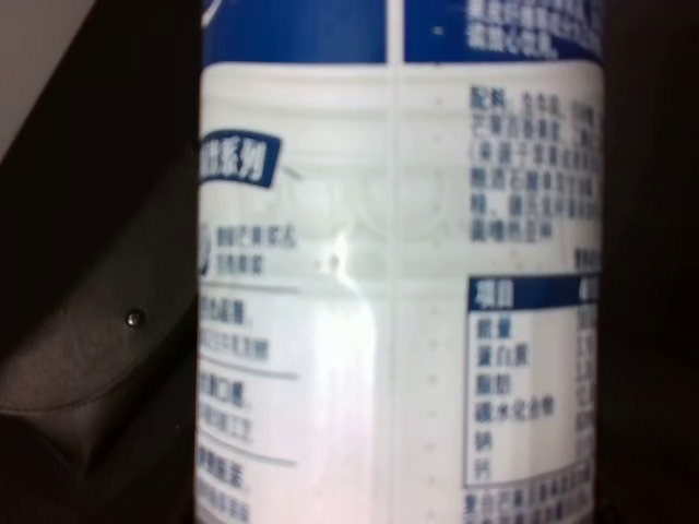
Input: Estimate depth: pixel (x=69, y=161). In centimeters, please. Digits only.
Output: 40.4
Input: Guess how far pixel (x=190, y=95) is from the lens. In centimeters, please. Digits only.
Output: 39.6
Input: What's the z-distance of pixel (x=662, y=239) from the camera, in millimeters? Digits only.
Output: 295
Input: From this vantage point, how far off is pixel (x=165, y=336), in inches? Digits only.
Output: 13.3
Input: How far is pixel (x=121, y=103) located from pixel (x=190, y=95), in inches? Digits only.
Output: 1.8
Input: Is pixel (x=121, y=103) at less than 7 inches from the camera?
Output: no
